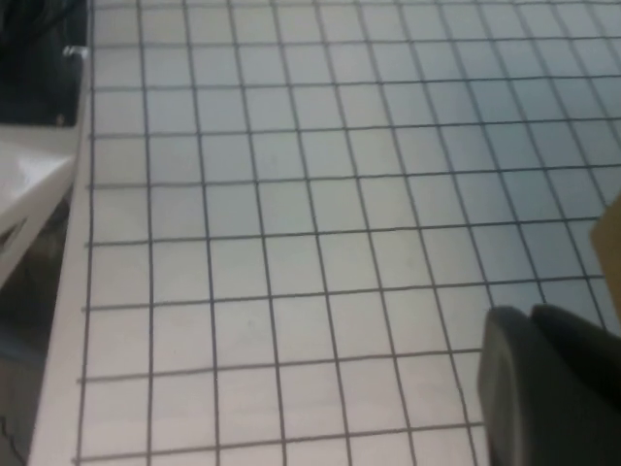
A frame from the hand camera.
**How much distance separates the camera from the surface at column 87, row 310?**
approximately 0.391 metres

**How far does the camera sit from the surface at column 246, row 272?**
approximately 0.417 metres

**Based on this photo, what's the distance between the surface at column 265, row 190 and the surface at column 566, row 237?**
approximately 0.241 metres

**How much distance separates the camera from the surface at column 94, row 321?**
approximately 0.388 metres

